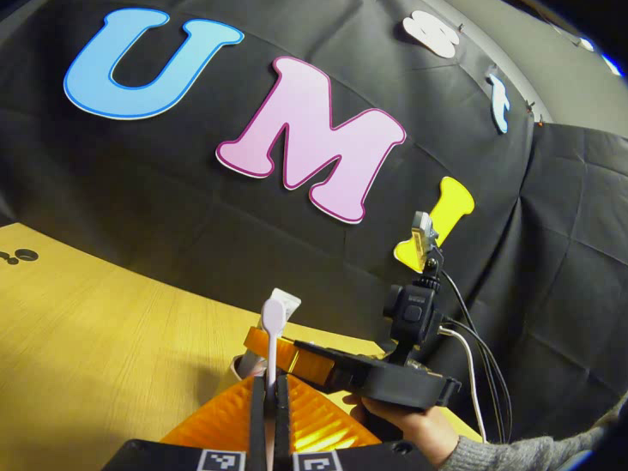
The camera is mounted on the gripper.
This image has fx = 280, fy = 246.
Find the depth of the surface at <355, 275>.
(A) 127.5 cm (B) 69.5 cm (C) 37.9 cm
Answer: (B)
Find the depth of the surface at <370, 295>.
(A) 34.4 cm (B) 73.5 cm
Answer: (B)
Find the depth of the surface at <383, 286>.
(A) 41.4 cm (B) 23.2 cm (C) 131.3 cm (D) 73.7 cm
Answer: (D)
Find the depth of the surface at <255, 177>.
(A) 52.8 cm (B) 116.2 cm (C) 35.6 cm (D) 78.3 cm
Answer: (A)
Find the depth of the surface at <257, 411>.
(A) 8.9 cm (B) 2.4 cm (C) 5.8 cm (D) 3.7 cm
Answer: (A)
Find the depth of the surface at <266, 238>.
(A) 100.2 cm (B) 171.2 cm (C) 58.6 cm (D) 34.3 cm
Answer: (C)
